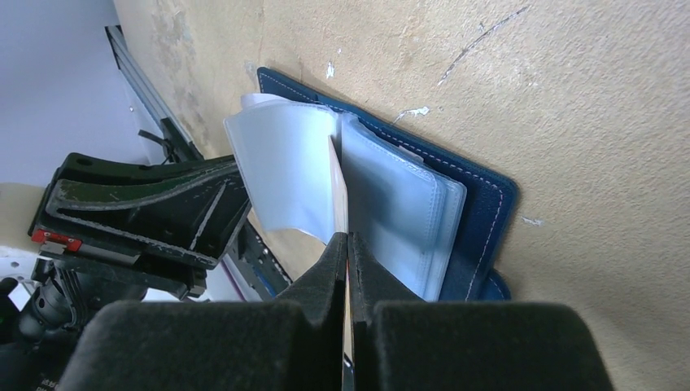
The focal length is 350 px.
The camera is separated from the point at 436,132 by 13 cm.
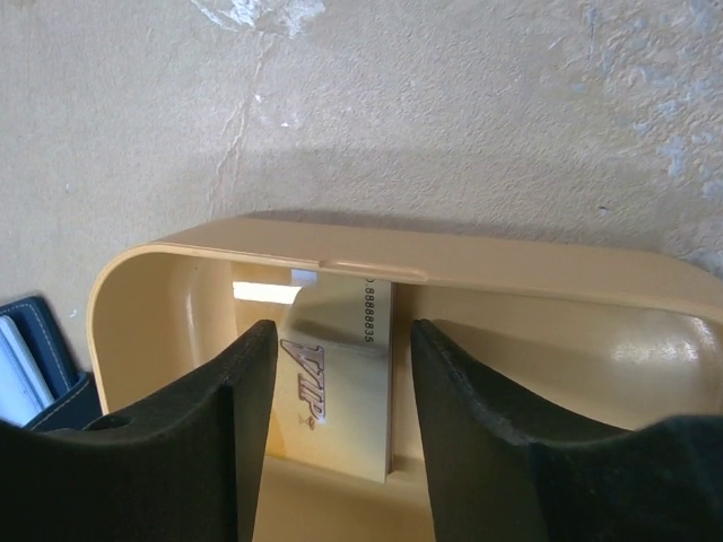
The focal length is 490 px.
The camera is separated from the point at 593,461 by 4 cm.
